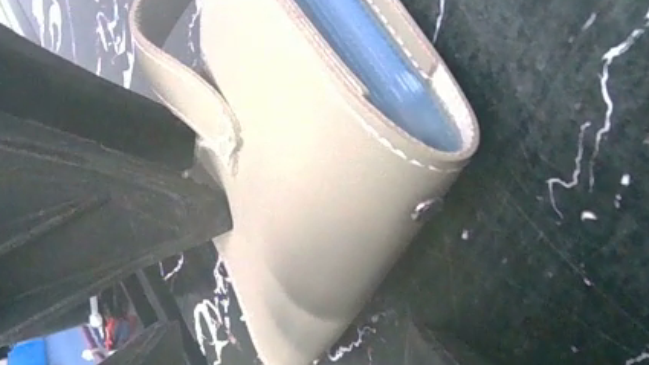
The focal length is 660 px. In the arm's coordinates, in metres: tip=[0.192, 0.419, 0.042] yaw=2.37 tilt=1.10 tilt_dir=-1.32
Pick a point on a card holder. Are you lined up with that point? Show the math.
Card holder: at (335, 173)
Where the gripper would land if lowered straight down: (344, 318)
Gap right in the picture ≈ 0.013 m
Gap up in the picture ≈ 0.040 m
Picture right, in the arm's axes = (cos(yaw), sin(yaw)) = (cos(2.37), sin(2.37)) = (-0.717, 0.697)
Picture up, in the arm's axes = (-sin(yaw), cos(yaw)) = (-0.697, -0.717)
Move = gap right * picture right + gap up * picture up = 0.013 * (-0.717, 0.697) + 0.040 * (-0.697, -0.717) = (-0.037, -0.020) m
New position = tip + move = (0.192, 0.419) + (-0.037, -0.020) = (0.155, 0.399) m
Distance to move = sqrt((-0.037)^2 + (-0.020)^2) = 0.042 m
Lined up (within 0.02 m)? 0.042 >= 0.02, so no
